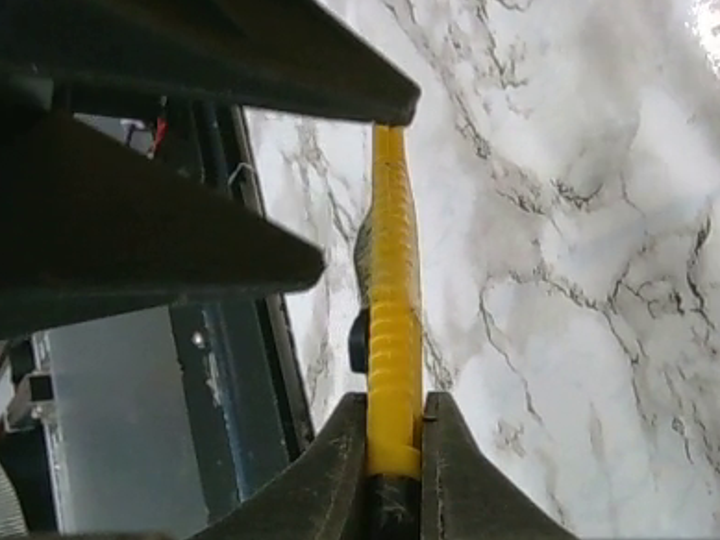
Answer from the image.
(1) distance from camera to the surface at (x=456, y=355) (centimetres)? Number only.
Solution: 29.5
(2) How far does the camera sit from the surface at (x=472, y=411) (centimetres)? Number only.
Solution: 28.7
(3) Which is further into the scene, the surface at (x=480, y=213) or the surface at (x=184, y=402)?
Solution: surface at (x=184, y=402)
